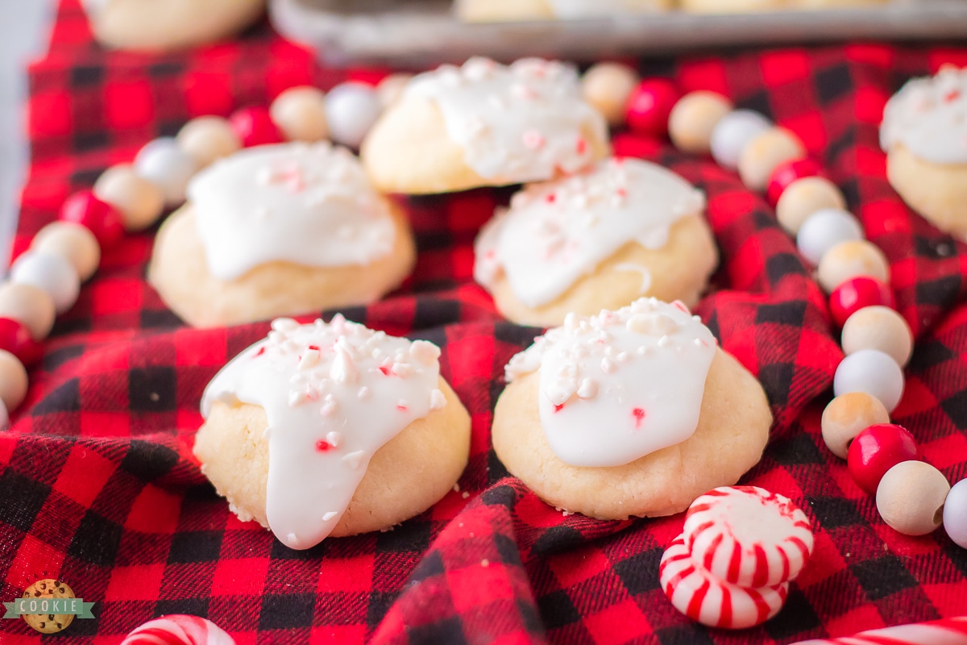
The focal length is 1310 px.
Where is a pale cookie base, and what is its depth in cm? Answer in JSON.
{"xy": [647, 474], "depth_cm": 25.7}
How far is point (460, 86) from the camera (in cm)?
32.8
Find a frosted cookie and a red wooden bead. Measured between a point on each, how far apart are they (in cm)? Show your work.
Frosted cookie: at (629, 413), depth ≈ 25.6 cm
Red wooden bead: at (879, 454), depth ≈ 26.0 cm
Offset in the image plane ≈ 5.1 cm
Depth offset = 26.0 − 25.6 = 0.4 cm
Total distance = √(offset in the image plane² + depth offset²) = √(5.1² + 0.4²) = 5.1 cm
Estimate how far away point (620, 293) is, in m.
0.299
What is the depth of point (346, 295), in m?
0.319
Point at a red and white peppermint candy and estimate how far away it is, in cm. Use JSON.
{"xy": [748, 536], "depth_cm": 23.5}
